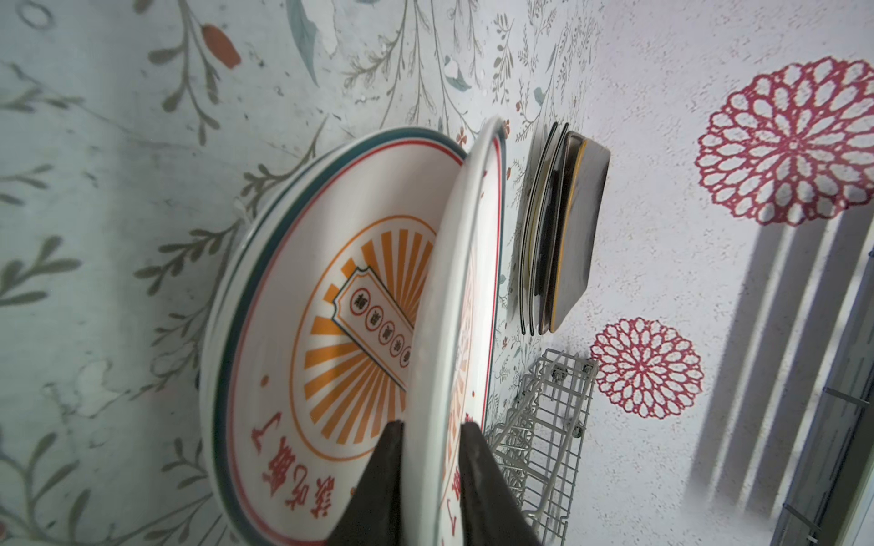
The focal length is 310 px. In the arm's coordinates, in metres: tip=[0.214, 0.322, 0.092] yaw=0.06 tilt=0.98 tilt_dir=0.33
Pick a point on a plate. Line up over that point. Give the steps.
Plate: pixel (314, 331)
Going straight down, the gripper lands at: (324, 380)
Error right in the image ≈ -0.004 m
Error up in the image ≈ 0.022 m
Image right, in the arm's axes = (cos(yaw), sin(yaw)) = (cos(0.06), sin(0.06)) = (0.998, 0.060)
Image up, in the arm's axes = (-sin(yaw), cos(yaw)) = (-0.060, 0.998)
Move = error right × image right + error up × image up = -0.004 × (0.998, 0.060) + 0.022 × (-0.060, 0.998) = (-0.005, 0.022) m
New position = tip + move = (0.214, 0.322) + (-0.005, 0.022) = (0.209, 0.344) m
Length of the move = √((-0.005)² + 0.022²) = 0.023 m
Lined up already (within 0.02 m)? 0.023 ≥ 0.02, so no
